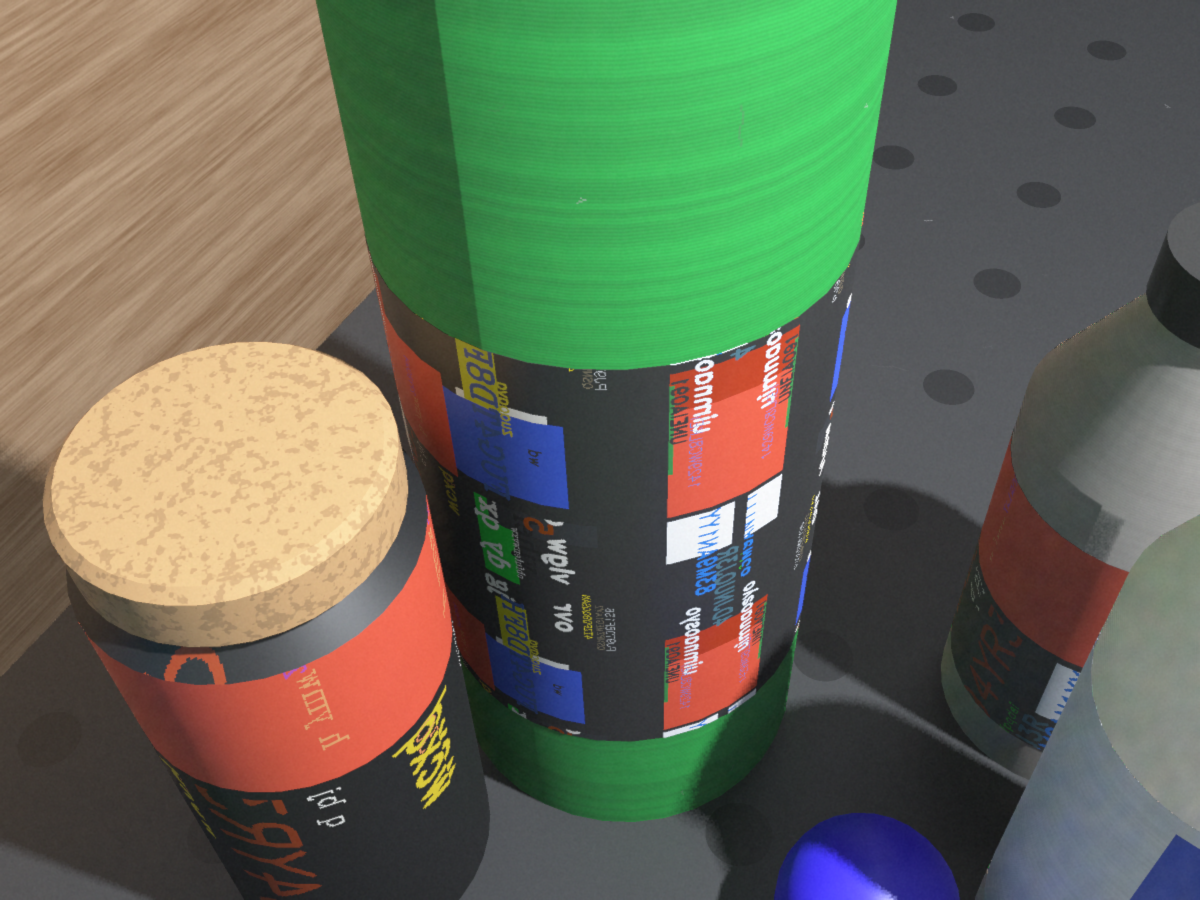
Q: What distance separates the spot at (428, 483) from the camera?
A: around 24.3 centimetres
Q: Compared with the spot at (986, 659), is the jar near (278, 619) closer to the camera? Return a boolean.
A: true
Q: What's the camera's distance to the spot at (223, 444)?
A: around 20.3 centimetres
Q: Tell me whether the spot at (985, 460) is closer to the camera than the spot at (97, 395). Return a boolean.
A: true
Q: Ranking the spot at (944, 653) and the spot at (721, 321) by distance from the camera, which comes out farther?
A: the spot at (944, 653)
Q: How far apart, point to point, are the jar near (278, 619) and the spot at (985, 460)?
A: around 25.6 centimetres
